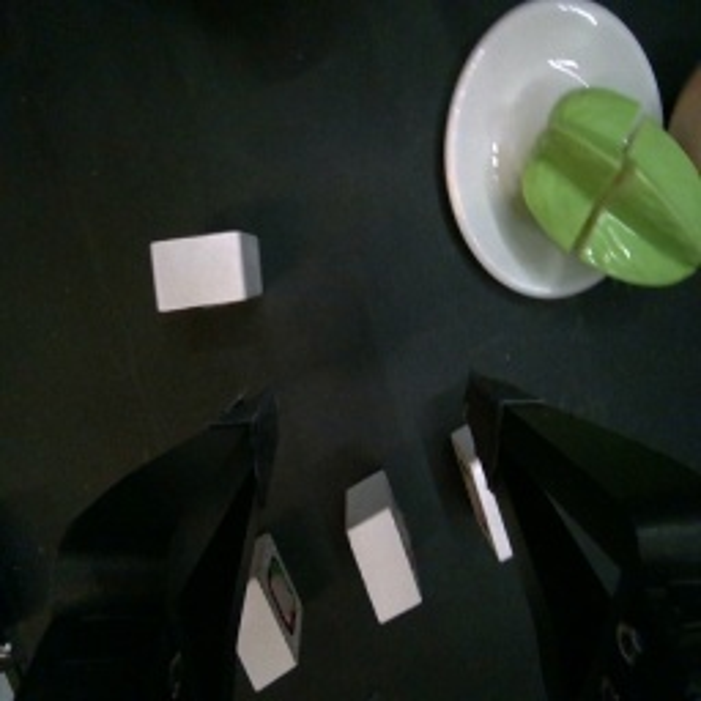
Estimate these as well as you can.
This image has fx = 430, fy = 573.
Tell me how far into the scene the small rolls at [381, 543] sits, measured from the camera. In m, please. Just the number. 0.183
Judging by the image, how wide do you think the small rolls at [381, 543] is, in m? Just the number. 0.023
